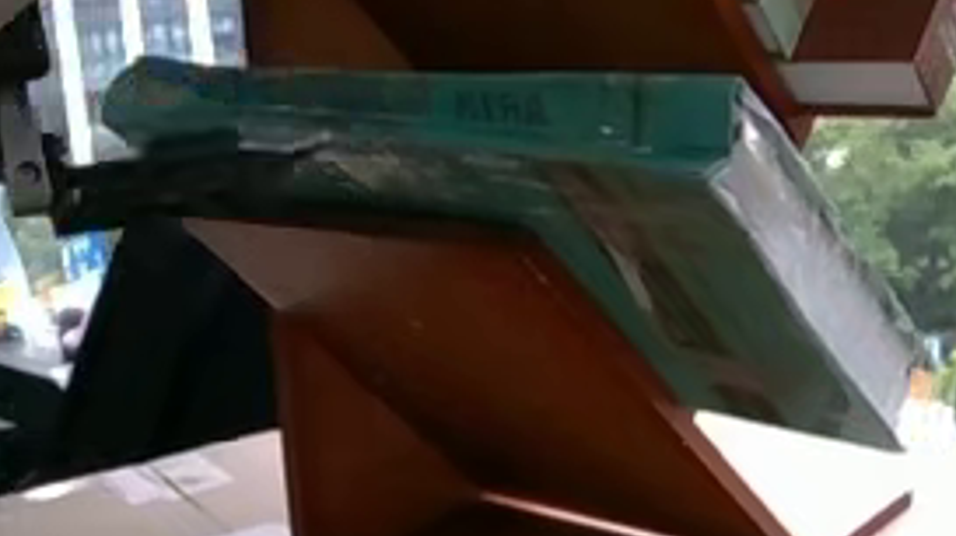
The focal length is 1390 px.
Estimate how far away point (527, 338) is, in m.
0.432
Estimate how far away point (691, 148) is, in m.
0.319
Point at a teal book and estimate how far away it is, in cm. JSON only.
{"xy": [492, 183], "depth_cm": 37.2}
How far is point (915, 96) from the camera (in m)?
0.401
